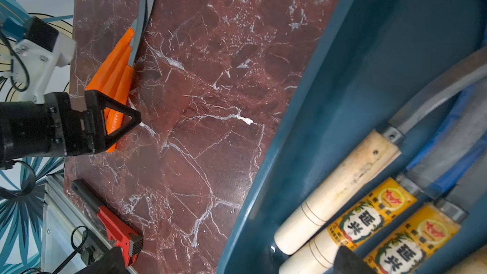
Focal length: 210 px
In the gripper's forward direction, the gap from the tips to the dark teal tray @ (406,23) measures 11.2 cm.
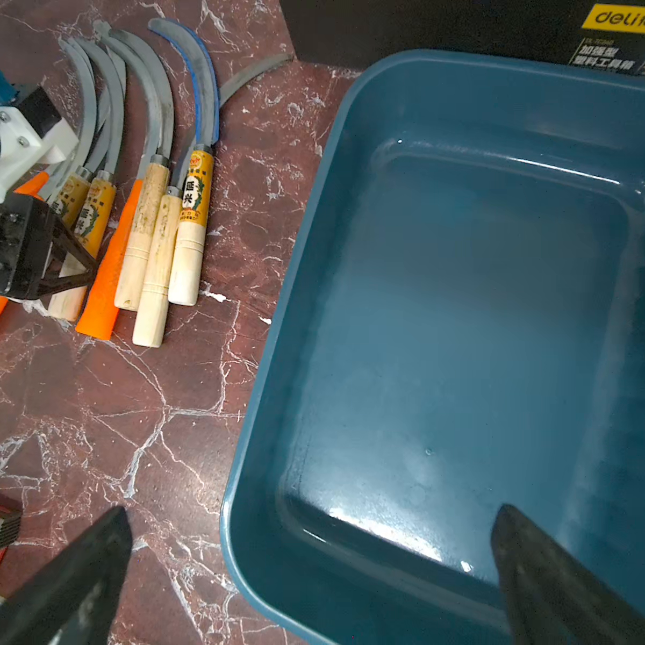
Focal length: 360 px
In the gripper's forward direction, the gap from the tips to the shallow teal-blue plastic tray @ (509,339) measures 17.7 cm.
